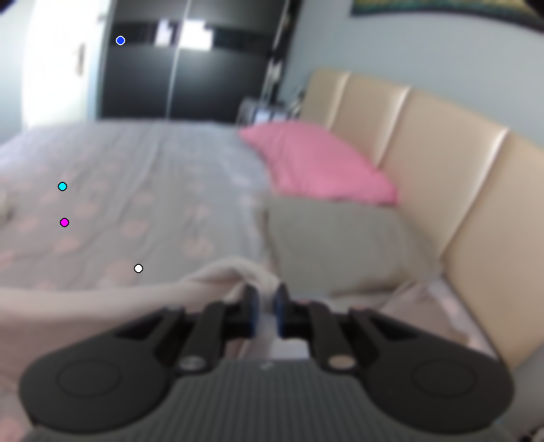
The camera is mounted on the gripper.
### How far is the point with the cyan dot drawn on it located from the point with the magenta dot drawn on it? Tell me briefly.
I'd say 22.4 cm.

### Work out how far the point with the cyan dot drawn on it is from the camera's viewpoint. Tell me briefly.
Close to 63.9 cm.

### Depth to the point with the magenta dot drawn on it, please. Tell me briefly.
That's 51.9 cm.

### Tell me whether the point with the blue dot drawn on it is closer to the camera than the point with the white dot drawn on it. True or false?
false

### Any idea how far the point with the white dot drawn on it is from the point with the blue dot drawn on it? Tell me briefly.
Roughly 235.6 cm.

